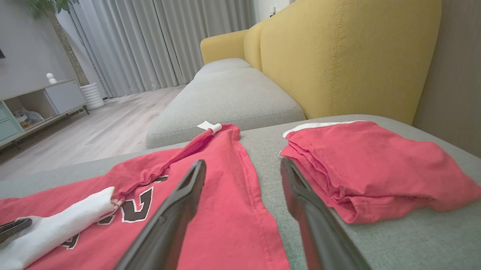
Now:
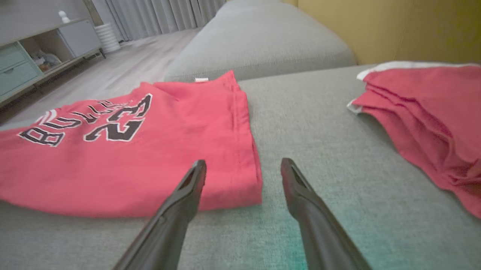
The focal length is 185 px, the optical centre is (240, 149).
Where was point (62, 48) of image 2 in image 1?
[46, 106]
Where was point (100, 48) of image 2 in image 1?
[84, 105]
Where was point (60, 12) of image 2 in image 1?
[47, 74]
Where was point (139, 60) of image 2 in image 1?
[123, 116]
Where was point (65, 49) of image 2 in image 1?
[49, 107]
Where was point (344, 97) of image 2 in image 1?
[279, 148]
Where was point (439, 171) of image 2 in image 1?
[329, 195]
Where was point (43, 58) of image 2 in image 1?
[25, 116]
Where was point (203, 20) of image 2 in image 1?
[184, 79]
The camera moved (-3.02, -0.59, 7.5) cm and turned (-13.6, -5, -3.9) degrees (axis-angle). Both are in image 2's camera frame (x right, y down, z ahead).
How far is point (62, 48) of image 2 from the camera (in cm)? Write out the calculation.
Match in image 1: (46, 106)
Lens distortion: too large to triangulate
Estimated depth ≈ 193.6 cm
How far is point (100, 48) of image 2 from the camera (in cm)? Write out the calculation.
Match in image 1: (84, 105)
Lens distortion: too large to triangulate
Estimated depth ≈ 238.7 cm
